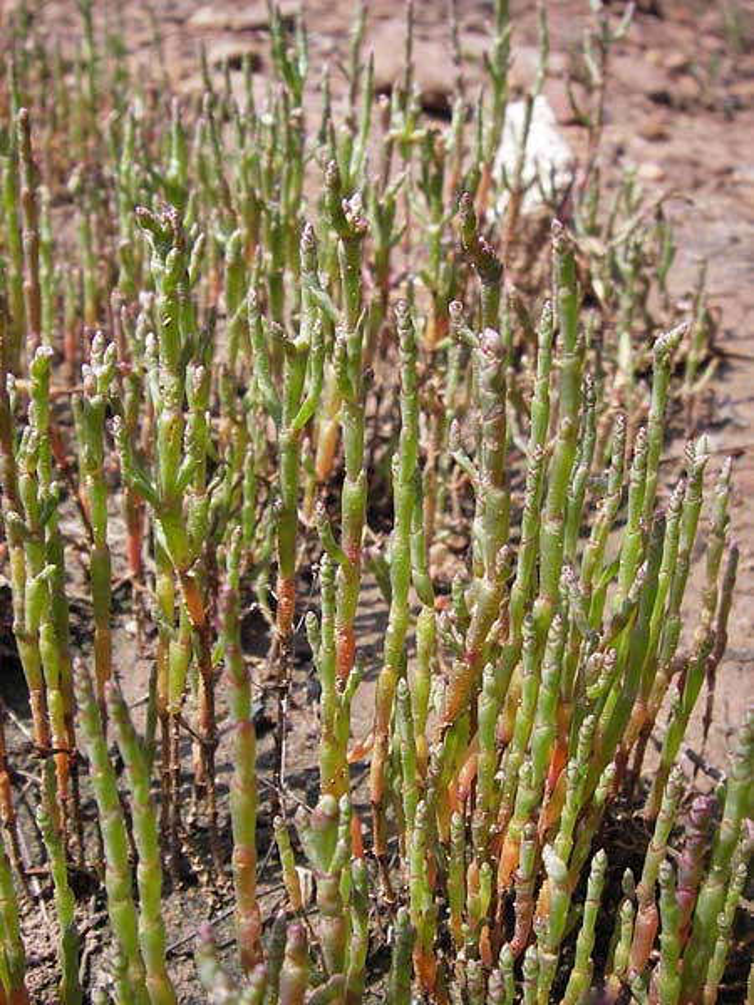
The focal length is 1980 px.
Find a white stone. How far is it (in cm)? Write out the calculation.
Location: (537, 154)
Endpoints: (535, 99), (535, 206)
Apparent size = 206 - 99 = 107 px
Real size ~ 5.1 cm
Distance from the camera = focal length * real size / apparent size = 1980 * 5.1 / 107 = 94.4 cm
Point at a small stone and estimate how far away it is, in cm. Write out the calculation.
Location: (423, 64)
Endpoints: (372, 32), (449, 96)
Apparent size = sqrt((449 - 372)**2 + (96 - 32)**2) = 100 px
Real size ~ 5.4 cm
Distance from the camera = focal length * real size / apparent size = 1980 * 5.4 / 100 = 106.9 cm
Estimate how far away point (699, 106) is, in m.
1.124
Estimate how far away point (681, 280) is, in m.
0.917
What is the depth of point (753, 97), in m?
1.142
